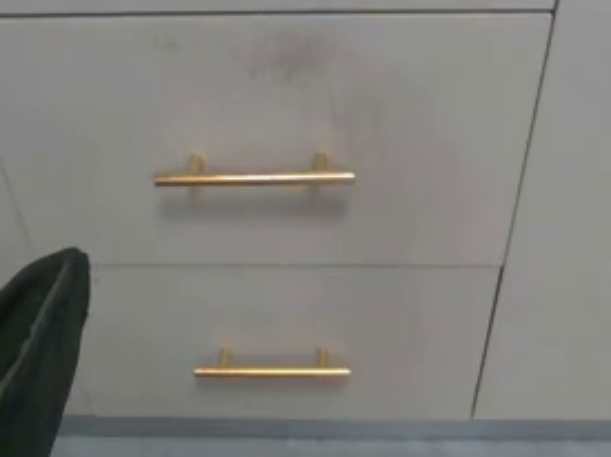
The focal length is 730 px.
[request] Between pixel [283, 327] and pixel [536, 183], what's closest to the camera?
[reply] The closer one is pixel [536, 183].
[request] How far is pixel [401, 9] from me, looking through this camera, in centimetres?
[reply] 50.4 centimeters, roughly.
[request] Estimate the distance between the camera and pixel [107, 12]. Measure in centimetres.
[reply] Roughly 50.6 centimeters from the viewpoint.
[request] Quick one: depth of pixel [136, 342], in centimetres?
[reply] I'd estimate 73.5 centimeters.
[request] How far is pixel [429, 393] to pixel [536, 183], in centimetres?
[reply] My estimate is 29.3 centimeters.
[request] Guess how far pixel [429, 393] is from the lens. Measure in centimetres.
[reply] Around 78.1 centimeters.
[request] how far between pixel [158, 411] and pixel [283, 327]
Measure in centimetres.
[reply] About 21.1 centimeters apart.
